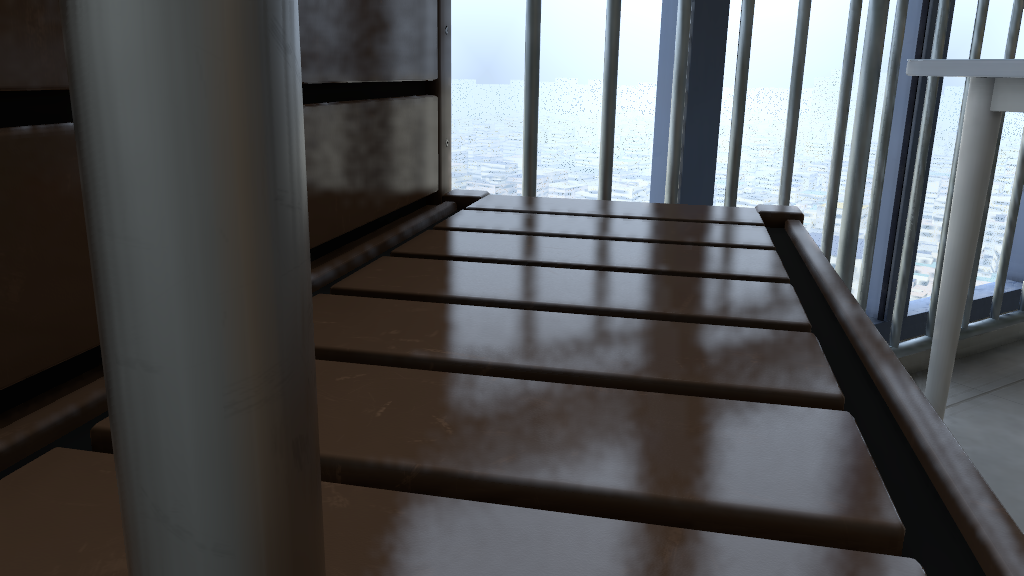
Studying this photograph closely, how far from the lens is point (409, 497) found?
173 mm

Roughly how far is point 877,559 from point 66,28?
6.38 inches

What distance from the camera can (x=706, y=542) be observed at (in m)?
0.159

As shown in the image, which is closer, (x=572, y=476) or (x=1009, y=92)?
(x=572, y=476)

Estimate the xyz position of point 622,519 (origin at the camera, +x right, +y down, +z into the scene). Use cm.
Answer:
(2.4, 5.1, 17.9)

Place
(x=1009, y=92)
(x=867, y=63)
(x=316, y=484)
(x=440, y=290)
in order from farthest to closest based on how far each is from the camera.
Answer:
(x=867, y=63) > (x=1009, y=92) > (x=440, y=290) > (x=316, y=484)

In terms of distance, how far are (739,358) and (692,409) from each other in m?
0.048

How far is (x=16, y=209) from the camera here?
0.216 metres

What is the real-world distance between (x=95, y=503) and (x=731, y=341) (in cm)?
19.8

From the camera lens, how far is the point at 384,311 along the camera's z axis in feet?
1.003

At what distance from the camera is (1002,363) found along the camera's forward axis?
211.8 centimetres

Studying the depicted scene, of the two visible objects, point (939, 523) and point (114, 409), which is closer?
point (114, 409)

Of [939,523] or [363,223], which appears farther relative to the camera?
[363,223]

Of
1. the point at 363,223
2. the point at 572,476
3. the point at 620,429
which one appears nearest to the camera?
the point at 572,476

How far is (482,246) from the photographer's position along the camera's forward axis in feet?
1.382

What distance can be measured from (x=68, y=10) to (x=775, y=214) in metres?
0.489

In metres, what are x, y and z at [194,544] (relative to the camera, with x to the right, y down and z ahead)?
(-0.048, 0.038, 0.121)

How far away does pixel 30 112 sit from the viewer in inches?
9.02

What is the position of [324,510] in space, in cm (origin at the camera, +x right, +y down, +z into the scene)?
(-3.9, 4.6, 16.8)

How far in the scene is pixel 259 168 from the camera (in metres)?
0.112

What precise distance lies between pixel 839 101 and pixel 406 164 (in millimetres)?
1226

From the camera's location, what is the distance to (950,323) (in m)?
1.518

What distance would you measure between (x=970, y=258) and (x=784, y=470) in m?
1.514
